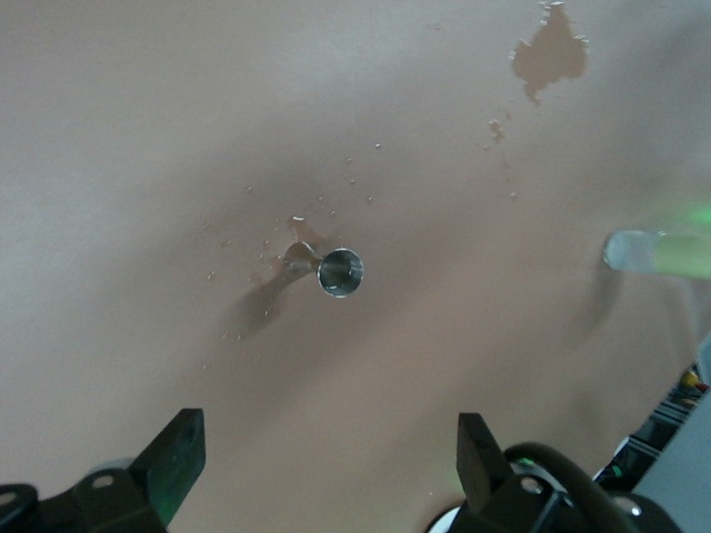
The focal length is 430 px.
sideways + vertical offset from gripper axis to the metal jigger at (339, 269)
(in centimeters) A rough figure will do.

1 centimeter to the left, then 4 centimeters up

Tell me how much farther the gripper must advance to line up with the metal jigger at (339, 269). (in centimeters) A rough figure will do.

approx. 26 centimeters

